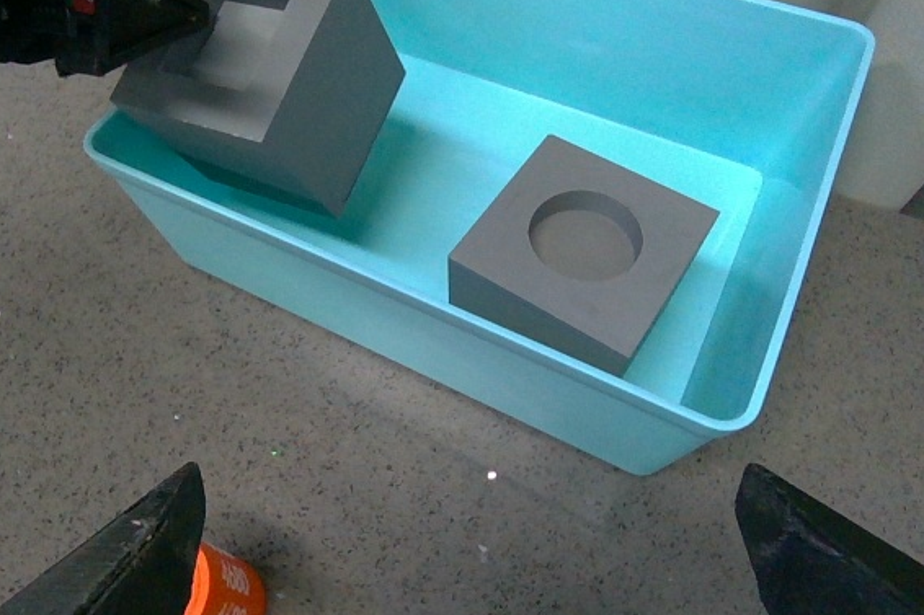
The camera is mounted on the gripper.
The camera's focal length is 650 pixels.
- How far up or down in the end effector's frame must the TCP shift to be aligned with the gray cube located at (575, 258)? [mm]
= down: 49
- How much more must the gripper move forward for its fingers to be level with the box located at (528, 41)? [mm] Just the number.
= 376
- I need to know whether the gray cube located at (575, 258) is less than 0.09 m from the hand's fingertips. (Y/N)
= N.
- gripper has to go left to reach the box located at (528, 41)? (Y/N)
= N.
